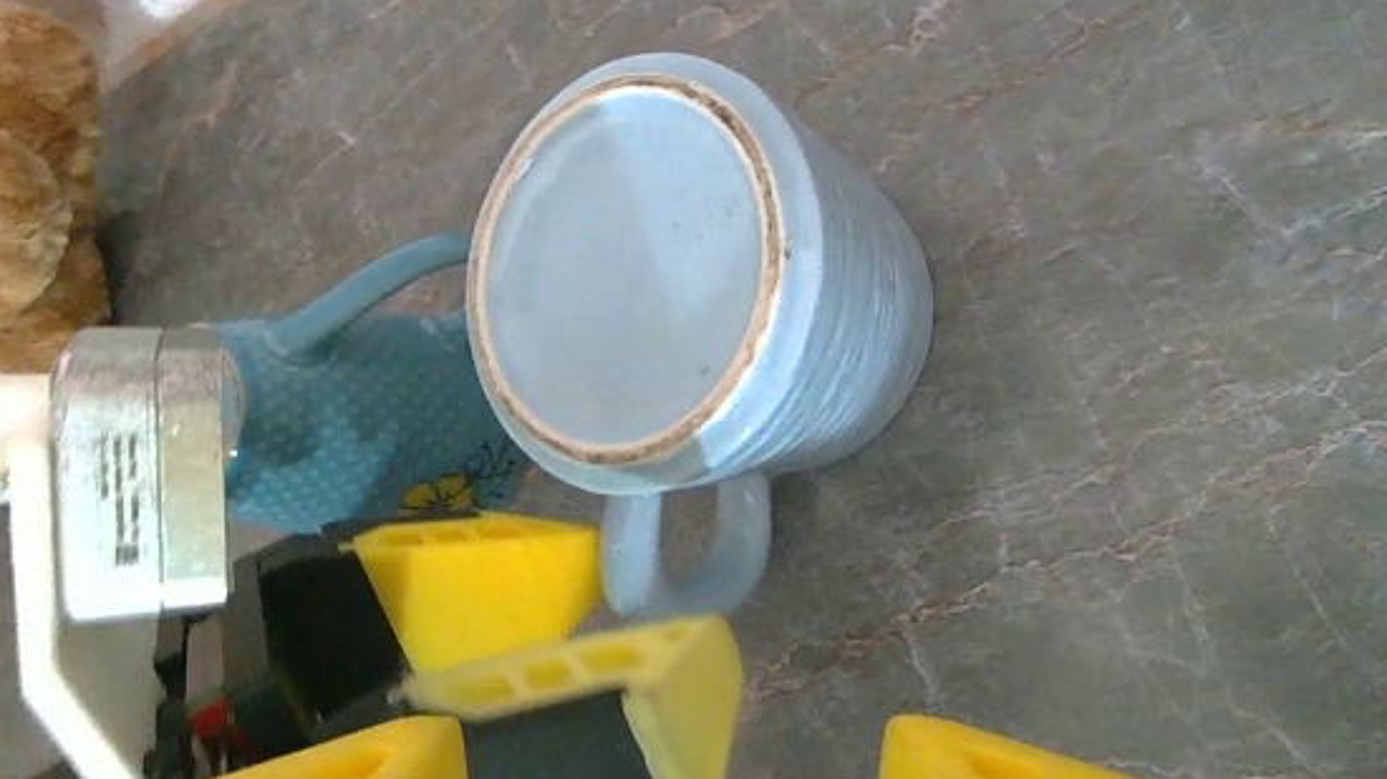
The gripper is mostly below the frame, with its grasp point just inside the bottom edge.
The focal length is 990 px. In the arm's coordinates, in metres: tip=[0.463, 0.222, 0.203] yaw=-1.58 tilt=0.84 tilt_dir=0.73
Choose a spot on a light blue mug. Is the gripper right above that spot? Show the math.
Light blue mug: pixel (361, 414)
Spot straight below the gripper: (1127, 617)
Offset right in the image ≈ -0.199 m
Offset up in the image ≈ 0.056 m
Image right, in the arm's axes = (cos(yaw), sin(yaw)) = (cos(-1.58), sin(-1.58)) = (-0.009, -1.000)
Image up, in the arm's axes = (-sin(yaw), cos(yaw)) = (1.000, -0.009)
Move = offset right × image right + offset up × image up = -0.199 × (-0.009, -1.000) + 0.056 × (1.000, -0.009) = (0.058, 0.198) m
New position = tip + move = (0.463, 0.222) + (0.058, 0.198) = (0.521, 0.420) m
Distance to move = √(0.058² + 0.198²) = 0.206 m
Lined up (within 0.02 m)? 0.206 ≥ 0.02, so no
